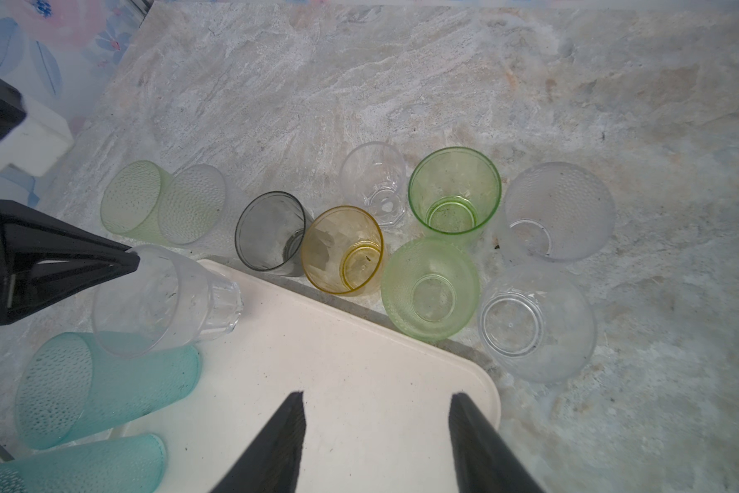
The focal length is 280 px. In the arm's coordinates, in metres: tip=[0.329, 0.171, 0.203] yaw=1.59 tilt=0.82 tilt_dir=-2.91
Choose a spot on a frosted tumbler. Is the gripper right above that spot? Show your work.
Frosted tumbler: pixel (84, 390)
Going straight down, the gripper lands at: (418, 370)
Offset right in the picture: about -0.244 m
Offset up in the picture: about -0.008 m
Picture right, in the arm's axes = (cos(yaw), sin(yaw)) = (cos(1.59), sin(1.59)) = (-0.019, 1.000)
Picture up, in the arm's axes = (-sin(yaw), cos(yaw)) = (-1.000, -0.019)
Move = offset right * picture right + offset up * picture up = -0.244 * (-0.019, 1.000) + (-0.008) * (-1.000, -0.019) = (0.013, -0.244) m
Goal = tip + move = (0.329, 0.171) + (0.013, -0.244) = (0.342, -0.073) m
Distance to move = sqrt(0.013^2 + (-0.244)^2) = 0.244 m
Lined up (within 0.02 m)? 0.244 >= 0.02, so no
